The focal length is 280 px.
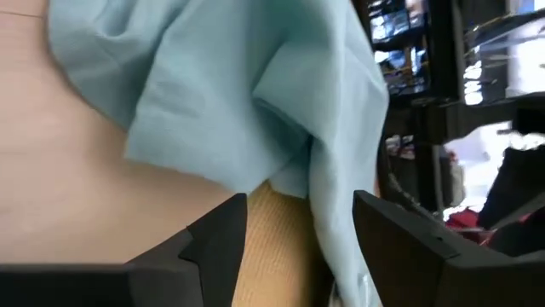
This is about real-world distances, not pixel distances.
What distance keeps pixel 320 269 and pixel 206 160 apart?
15.9cm

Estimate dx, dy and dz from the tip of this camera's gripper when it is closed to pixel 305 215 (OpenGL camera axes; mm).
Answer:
(13, -26, -103)

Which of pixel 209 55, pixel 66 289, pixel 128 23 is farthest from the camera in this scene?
pixel 209 55

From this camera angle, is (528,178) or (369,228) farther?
(528,178)

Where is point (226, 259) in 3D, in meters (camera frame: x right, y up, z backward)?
(-0.013, -0.028, -0.075)

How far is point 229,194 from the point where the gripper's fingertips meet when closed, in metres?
0.046

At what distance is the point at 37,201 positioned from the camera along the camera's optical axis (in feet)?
0.235

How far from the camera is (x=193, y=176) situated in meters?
0.121

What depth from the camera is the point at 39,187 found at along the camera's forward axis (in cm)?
7.2

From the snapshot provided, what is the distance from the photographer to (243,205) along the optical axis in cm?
9.4

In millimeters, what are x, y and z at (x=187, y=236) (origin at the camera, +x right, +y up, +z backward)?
(-21, -20, -67)

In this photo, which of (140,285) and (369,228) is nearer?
(140,285)

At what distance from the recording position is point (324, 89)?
146 millimetres

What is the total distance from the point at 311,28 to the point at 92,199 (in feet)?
0.409

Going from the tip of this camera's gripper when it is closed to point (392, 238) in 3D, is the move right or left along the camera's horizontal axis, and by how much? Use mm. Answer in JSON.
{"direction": "right", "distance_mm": 22}

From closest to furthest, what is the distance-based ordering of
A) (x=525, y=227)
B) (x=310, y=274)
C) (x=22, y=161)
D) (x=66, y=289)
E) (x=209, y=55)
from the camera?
(x=66, y=289) → (x=22, y=161) → (x=209, y=55) → (x=310, y=274) → (x=525, y=227)

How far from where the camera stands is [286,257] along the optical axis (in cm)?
18.3

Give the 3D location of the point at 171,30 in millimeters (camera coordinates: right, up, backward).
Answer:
(-42, 51, -110)

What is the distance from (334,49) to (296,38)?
2.1 centimetres

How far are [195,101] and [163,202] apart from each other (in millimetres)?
43

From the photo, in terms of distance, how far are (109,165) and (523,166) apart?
0.308 m

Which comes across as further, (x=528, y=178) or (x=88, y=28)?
(x=528, y=178)

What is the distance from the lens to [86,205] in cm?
8.2

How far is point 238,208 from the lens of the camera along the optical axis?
0.290 feet

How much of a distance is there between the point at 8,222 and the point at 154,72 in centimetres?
6.2

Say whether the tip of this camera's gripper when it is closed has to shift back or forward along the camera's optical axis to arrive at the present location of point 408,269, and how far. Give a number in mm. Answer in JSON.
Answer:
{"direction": "back", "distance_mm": 42}

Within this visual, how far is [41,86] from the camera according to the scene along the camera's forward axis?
0.074m
